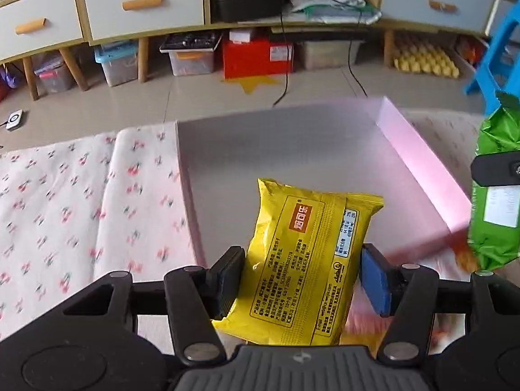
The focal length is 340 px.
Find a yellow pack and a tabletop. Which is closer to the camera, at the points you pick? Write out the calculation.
Yellow pack: at (304, 266), depth ≈ 13.6 cm
Tabletop: at (54, 219), depth ≈ 27.0 cm
Comparison: 13.6 < 27.0
Closer: yellow pack
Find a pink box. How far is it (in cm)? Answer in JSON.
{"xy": [421, 165], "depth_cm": 35.4}
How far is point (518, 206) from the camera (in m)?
0.164
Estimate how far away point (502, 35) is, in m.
0.930
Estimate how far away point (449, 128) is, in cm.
43.5
